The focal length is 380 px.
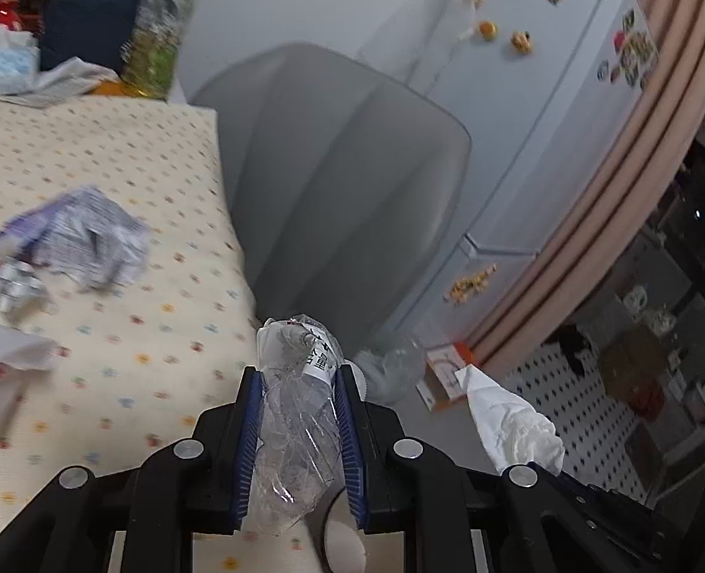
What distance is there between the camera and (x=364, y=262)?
0.52m

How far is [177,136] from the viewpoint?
42.8cm

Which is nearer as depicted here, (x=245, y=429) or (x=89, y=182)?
(x=245, y=429)

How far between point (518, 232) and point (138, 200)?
39.62 inches

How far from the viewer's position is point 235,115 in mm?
560

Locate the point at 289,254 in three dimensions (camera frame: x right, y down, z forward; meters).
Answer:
(-0.102, -0.053, 0.619)

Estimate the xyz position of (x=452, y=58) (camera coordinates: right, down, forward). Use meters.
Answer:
(0.307, -0.638, 0.930)

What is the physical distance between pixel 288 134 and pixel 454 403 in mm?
1158

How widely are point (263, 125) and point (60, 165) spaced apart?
354 mm

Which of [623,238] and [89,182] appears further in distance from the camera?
[623,238]

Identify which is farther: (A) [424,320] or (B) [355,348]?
(A) [424,320]

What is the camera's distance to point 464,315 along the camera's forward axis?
50.75 inches

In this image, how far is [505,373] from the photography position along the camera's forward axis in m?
1.42

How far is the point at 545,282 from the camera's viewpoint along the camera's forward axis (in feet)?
4.05

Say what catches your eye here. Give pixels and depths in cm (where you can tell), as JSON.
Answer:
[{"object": "crushed bottle", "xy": [295, 417], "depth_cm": 12.0}, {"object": "dark shelving", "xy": [700, 255]}, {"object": "table", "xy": [15, 181], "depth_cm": 24.5}, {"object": "curtain", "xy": [670, 88]}]

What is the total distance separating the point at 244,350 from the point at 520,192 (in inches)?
33.55

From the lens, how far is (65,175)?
285 millimetres

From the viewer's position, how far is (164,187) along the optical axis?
13.41 inches
